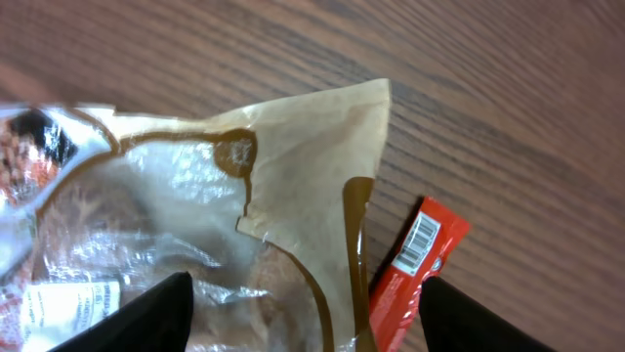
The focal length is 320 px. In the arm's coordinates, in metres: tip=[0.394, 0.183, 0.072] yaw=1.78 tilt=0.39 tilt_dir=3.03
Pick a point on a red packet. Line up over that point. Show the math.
Red packet: pixel (437, 231)
Going straight down, the gripper lands at: (291, 230)
Offset right in the picture ~ 0.077 m
Offset up in the picture ~ 0.000 m
Picture right, in the arm's axes = (cos(yaw), sin(yaw)) = (cos(1.78), sin(1.78)) = (-0.208, 0.978)
Picture up, in the arm's axes = (-sin(yaw), cos(yaw)) = (-0.978, -0.208)
Move = offset right * picture right + offset up * picture up = 0.077 * (-0.208, 0.978) + 0.000 * (-0.978, -0.208) = (-0.016, 0.075) m
New position = tip + move = (0.394, 0.183) + (-0.016, 0.075) = (0.378, 0.258) m
Distance to move = sqrt((-0.016)**2 + 0.075**2) = 0.077 m
Lined up before moving (within 0.02 m)? 0.077 >= 0.02, so no
